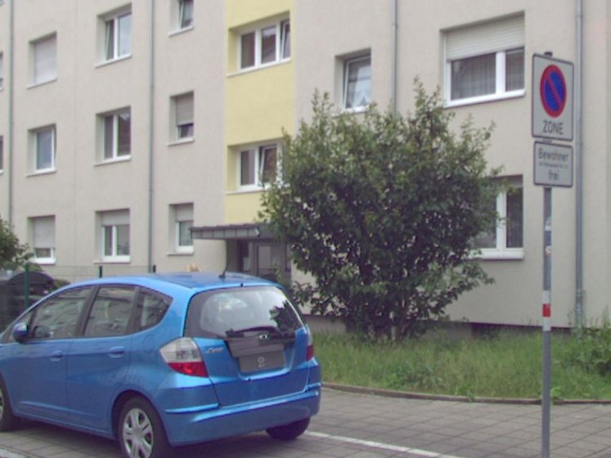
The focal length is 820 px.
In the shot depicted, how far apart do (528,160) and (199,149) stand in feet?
29.5

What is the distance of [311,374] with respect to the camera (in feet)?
21.7

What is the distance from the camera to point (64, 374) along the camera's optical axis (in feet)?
22.8

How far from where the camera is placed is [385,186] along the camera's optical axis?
11.8 meters

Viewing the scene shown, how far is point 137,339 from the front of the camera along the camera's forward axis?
6.32 metres

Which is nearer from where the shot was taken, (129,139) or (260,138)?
(260,138)

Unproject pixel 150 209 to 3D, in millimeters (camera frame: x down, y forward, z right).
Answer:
(-478, 21347, -3994)

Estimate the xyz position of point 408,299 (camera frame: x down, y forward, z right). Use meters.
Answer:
(1.03, 12.12, 1.54)

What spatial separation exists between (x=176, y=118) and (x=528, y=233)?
10.6m

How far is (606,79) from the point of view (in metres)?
13.0

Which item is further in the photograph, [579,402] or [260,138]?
[260,138]

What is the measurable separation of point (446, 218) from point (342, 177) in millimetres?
1618

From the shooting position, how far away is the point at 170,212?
20996 mm

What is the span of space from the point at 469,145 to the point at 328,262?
2.81 m

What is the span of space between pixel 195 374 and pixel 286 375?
2.68 ft

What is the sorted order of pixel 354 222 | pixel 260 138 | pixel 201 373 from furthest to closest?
pixel 260 138, pixel 354 222, pixel 201 373

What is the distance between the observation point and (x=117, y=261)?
22781 mm

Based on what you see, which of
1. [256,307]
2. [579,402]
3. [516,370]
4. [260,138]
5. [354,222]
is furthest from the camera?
[260,138]

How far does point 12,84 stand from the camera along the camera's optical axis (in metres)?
26.9

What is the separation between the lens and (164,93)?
69.6 feet

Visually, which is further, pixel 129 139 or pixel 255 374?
pixel 129 139

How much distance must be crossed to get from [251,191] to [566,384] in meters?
11.2

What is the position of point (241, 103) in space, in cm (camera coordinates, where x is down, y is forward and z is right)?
(-281, 1910, -148)
